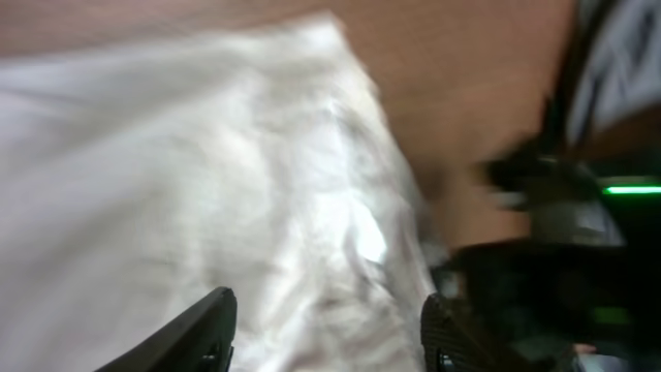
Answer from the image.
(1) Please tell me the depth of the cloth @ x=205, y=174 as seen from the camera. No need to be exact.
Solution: 22 cm
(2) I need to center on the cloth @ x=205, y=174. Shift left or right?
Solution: Left
